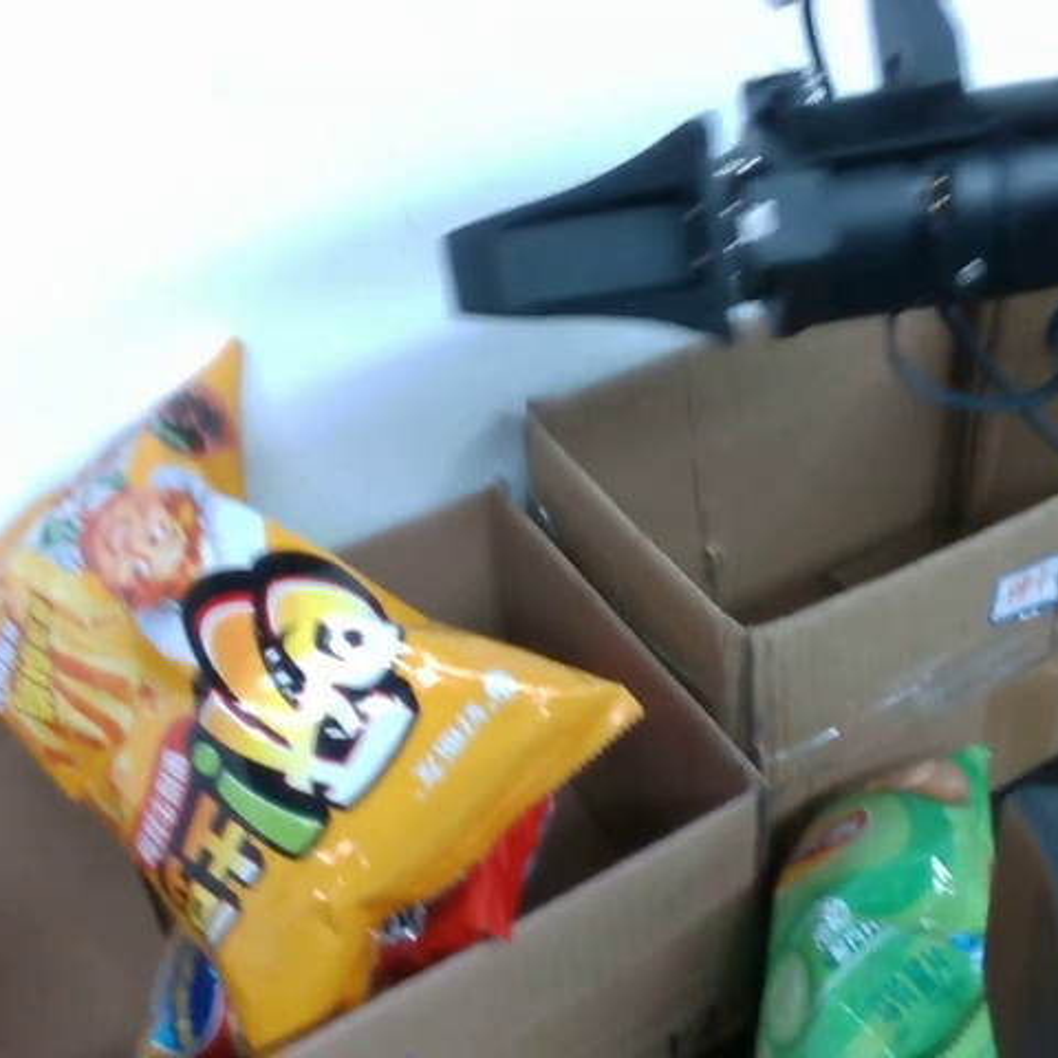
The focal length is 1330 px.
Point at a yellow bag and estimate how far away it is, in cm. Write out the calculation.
Location: (274, 750)
Endpoints: (75, 482), (450, 882)
Size in pixels = √((450 - 75)² + (882 - 482)²) = 548 px
Real size ≈ 18.9 cm
Depth = focal length × real size / size in pixels = 1330 × 18.9 / 548 = 45.9 cm
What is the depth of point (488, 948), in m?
0.42
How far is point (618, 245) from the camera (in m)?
0.34
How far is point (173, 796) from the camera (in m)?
0.43
